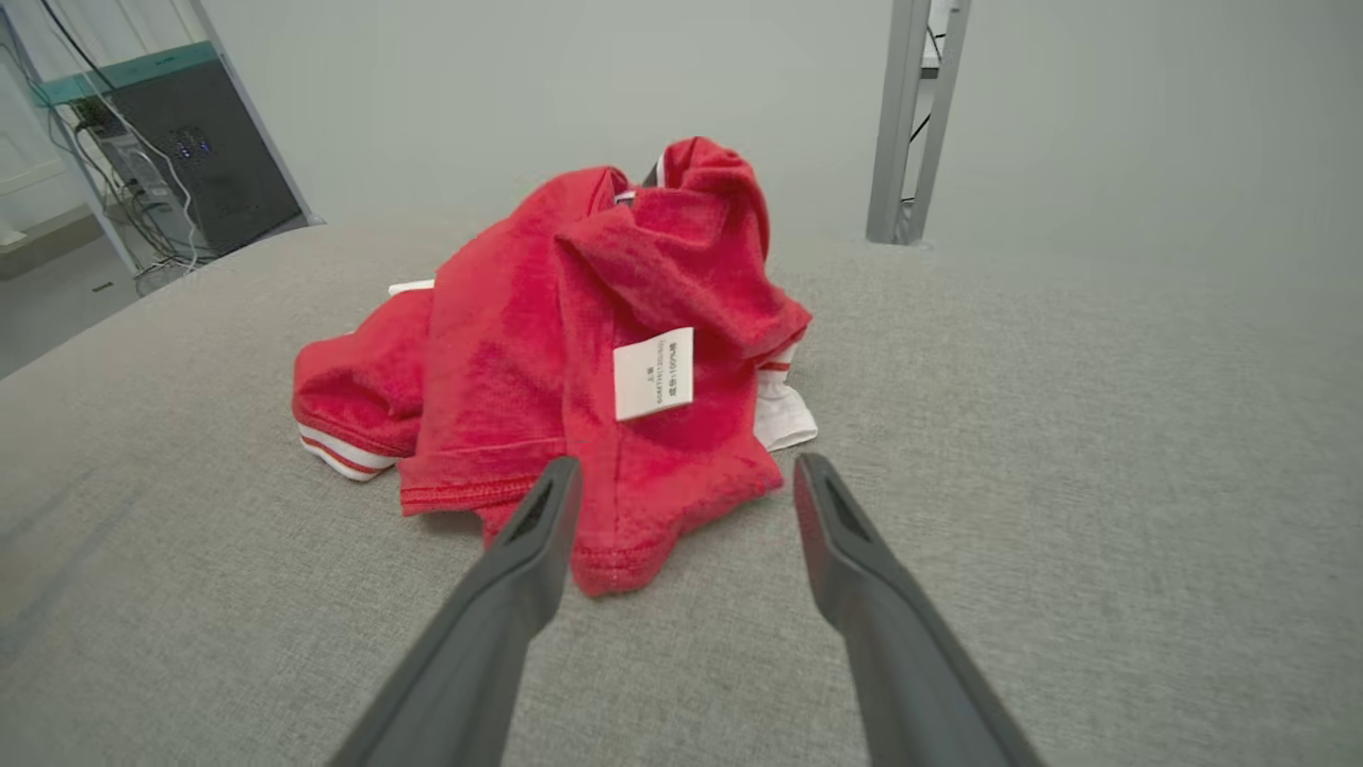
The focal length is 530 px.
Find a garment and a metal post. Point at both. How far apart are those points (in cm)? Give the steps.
Garment: at (461, 390), depth ≈ 18.6 cm
Metal post: at (897, 140), depth ≈ 56.8 cm
Difference in the image plane ≈ 43.5 cm
Depth difference = 56.8 - 18.6 = 38.2 cm
Distance = √(difference in the image plane² + depth difference²) = √(43.5² + 38.2²) = 57.9 cm
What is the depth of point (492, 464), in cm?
17.8
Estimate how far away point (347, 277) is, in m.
0.40
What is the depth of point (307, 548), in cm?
20.8
